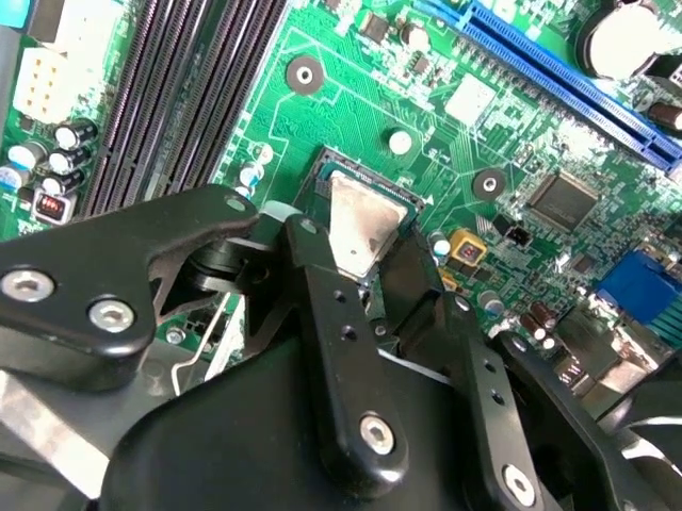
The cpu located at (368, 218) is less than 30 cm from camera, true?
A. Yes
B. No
A

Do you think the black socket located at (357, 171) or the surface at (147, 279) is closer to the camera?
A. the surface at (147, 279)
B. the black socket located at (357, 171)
A

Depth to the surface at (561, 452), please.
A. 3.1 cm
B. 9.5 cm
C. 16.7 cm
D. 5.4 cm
B

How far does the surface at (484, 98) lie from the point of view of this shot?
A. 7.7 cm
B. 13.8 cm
B

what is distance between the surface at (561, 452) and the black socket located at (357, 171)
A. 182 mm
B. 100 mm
B

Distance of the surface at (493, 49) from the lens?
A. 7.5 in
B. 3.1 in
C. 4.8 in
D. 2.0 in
C

